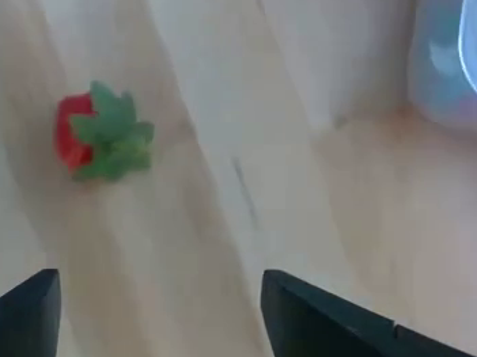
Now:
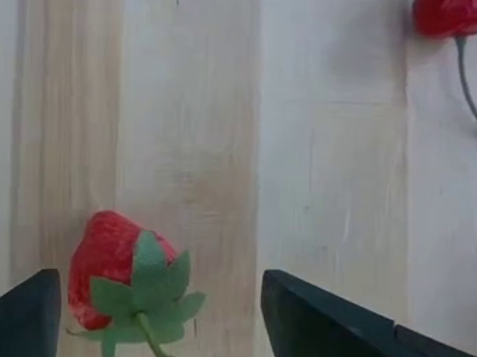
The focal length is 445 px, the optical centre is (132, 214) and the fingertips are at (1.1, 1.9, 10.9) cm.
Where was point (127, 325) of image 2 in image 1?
[105, 155]
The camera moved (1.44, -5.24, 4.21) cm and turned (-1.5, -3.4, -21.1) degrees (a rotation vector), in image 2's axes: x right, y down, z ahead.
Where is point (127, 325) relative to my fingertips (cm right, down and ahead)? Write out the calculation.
Same point in image 1: (105, 155)
Lens distortion: small
With the camera's turn undone = (105, 155) rotated by (1.5, 3.4, 21.1) degrees = (156, 142)
Shift in y = 142 − 325 = -183 px
Pixels from centre = 142 − 214 = -72 px
Depth = (focal length × move down − pixels from centre × move ahead) ÷ shift = (445 × (-5.24) − (-72) × 4.21) ÷ (-183) = (-2331.8 − (-303.12)) ÷ (-183) = -2028.68 ÷ (-183) = 11.1 cm
Right of the camera = (x − centre x) × depth ÷ focal length = (127 − 132) × 11.1 ÷ 445 = -0.1 cm
Down from the camera = (y − centre y) × depth ÷ focal length = (325 − 214) × 11.1 ÷ 445 = 2.8 cm
From the fingertips = (right, down, depth) − fingertips = (-0.1, 2.8, 11.1) − (1.1, 1.9, 10.9) = (-1.2, 0.9, 0.2) cm
Between the fingers? yes
